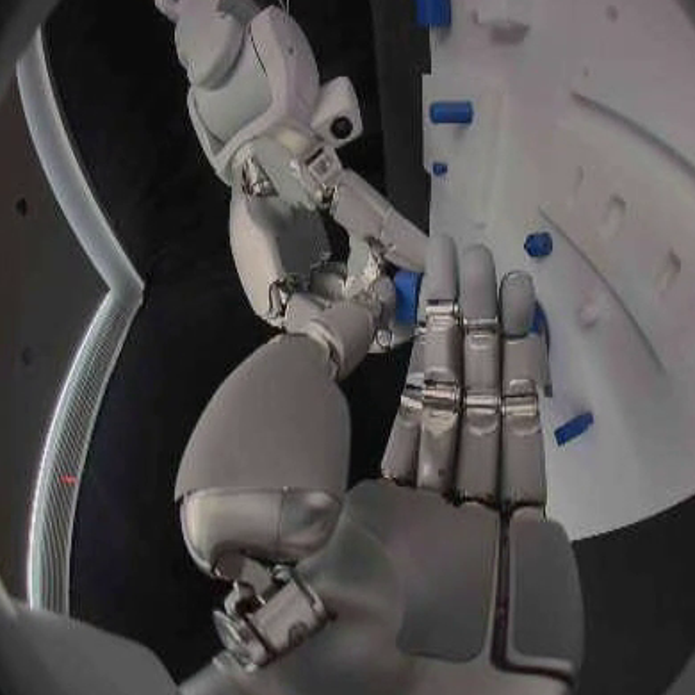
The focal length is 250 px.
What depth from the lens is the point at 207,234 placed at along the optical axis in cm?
139.3

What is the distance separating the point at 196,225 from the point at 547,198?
5.875ft

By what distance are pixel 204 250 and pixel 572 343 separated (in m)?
1.779

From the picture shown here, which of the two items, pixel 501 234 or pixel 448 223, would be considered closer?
pixel 501 234

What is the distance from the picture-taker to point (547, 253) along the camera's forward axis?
4.75 inches

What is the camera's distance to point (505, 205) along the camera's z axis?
0.157m

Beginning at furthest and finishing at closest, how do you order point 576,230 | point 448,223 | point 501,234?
point 448,223 > point 501,234 > point 576,230

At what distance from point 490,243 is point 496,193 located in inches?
1.71

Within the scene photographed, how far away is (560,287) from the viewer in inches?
4.66

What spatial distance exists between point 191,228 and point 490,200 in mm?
1769

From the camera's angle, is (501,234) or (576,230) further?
(501,234)

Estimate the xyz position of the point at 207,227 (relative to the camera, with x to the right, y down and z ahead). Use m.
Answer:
(-0.932, -0.622, 1.384)

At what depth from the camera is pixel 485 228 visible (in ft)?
0.649

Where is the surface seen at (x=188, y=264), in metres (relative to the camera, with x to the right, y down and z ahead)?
(-1.095, -0.442, 1.427)

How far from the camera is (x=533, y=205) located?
4.89 inches

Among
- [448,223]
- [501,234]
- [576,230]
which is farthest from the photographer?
[448,223]

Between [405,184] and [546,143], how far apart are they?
0.404m

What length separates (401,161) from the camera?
436mm

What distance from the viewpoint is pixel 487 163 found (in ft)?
0.511

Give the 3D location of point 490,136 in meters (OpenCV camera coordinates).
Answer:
(0.108, -0.133, 0.139)

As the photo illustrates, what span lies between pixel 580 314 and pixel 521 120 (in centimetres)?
11.2

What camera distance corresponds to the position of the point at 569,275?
10.8 cm
